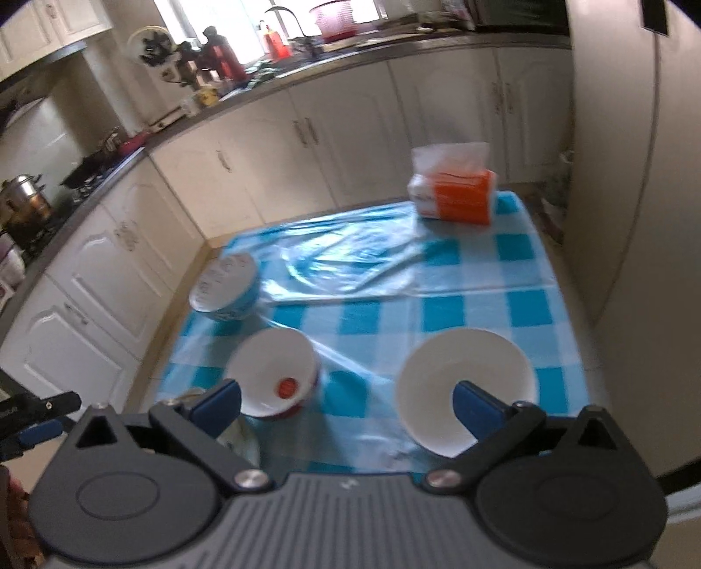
- range delta the spot at column 257, row 206 minus the spot at column 418, row 107 (inches): 16.6
- range delta the spot at column 241, row 109 minus the spot at column 208, row 275 (inches): 22.4
- range delta the spot at column 370, row 141 minus the spot at column 311, row 238 (inches): 23.3
- depth to the spot at column 504, row 53 (inches): 30.3
- the spot at column 418, row 107 to the spot at column 241, row 109 dist (inches): 26.1
